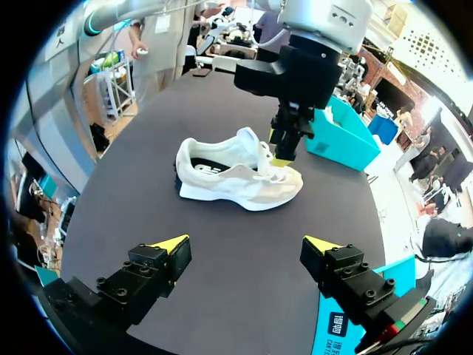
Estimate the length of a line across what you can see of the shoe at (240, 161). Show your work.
True span ≈ 14.9 cm
Edge pixels: (233, 201), (247, 127)
Span in the image = sqrt((247 - 233)^2 + (201 - 127)^2) = 75 px
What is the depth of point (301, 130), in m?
0.149
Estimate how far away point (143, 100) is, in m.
0.787
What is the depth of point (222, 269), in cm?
26.0
